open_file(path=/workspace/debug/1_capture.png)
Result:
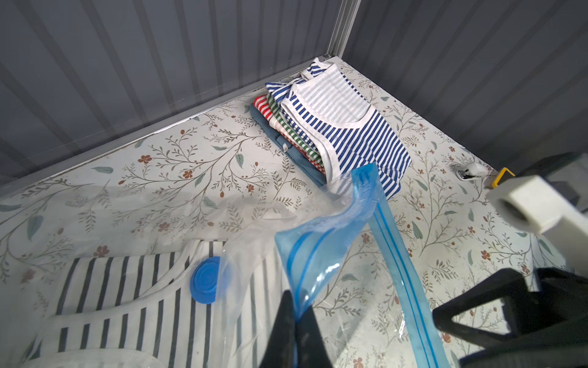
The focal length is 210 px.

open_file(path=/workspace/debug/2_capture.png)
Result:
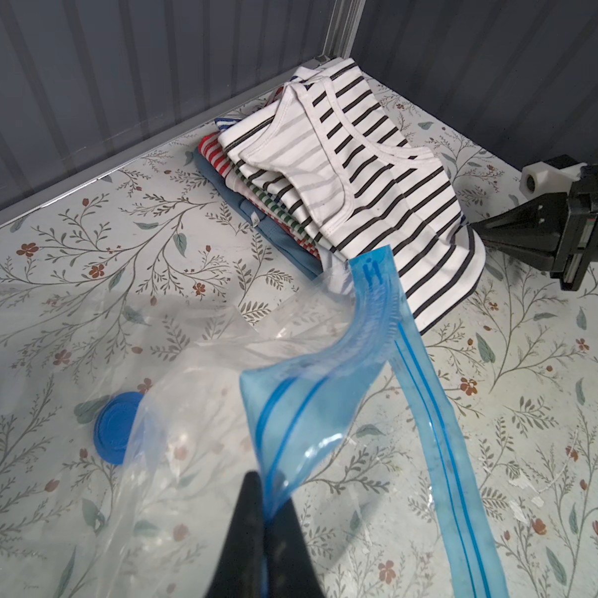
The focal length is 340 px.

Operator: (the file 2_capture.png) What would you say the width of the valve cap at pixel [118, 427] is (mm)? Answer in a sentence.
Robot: The valve cap at pixel [118, 427] is approximately 31 mm in width.
